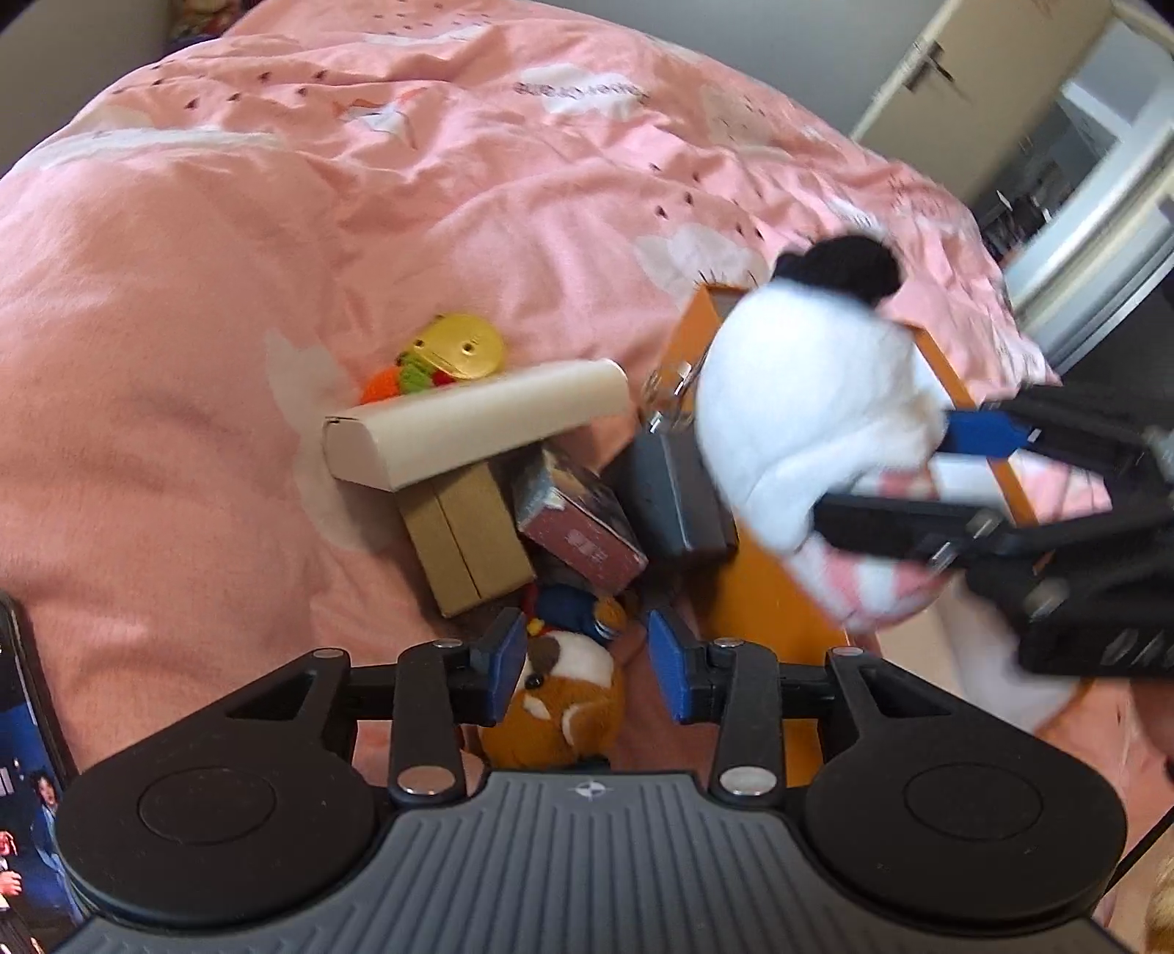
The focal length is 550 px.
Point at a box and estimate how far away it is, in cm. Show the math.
Position in the image: (458, 521)
Endpoints: (419, 556), (512, 517)
Apparent size = sqrt((512 - 419)^2 + (556 - 517)^2) = 101 px
True size ≈ 4.2 cm
Depth = focal length * true size / apparent size = 550 * 4.2 / 101 = 22.9 cm
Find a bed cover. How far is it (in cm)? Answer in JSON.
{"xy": [238, 233], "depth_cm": 20.7}
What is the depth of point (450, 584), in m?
0.22
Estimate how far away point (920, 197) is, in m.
0.99
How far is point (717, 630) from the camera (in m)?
0.28
